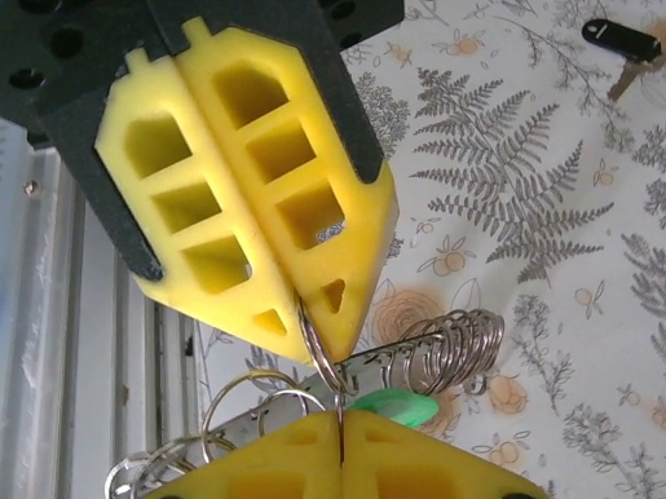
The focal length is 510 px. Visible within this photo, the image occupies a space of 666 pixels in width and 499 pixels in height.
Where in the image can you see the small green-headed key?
[397, 409]

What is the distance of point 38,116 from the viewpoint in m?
0.087

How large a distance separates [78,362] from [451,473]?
262mm

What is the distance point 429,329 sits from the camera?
25.9 centimetres

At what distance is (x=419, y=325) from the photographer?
0.261 m

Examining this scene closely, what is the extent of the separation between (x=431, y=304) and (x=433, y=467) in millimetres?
198

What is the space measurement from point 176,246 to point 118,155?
0.061 feet

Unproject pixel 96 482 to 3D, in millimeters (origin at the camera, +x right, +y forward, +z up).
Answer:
(-118, 250, -116)

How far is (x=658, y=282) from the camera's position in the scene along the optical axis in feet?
0.838

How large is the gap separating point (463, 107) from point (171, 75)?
26.1cm

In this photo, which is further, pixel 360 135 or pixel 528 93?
pixel 528 93

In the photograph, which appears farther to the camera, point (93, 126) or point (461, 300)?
point (461, 300)

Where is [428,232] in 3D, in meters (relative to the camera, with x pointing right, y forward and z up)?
(0.053, 0.282, 0.010)

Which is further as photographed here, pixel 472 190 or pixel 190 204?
pixel 472 190

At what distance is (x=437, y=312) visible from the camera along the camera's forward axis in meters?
0.263

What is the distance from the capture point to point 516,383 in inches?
9.63

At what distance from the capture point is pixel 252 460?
0.236 ft

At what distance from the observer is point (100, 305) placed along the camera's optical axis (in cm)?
28.9
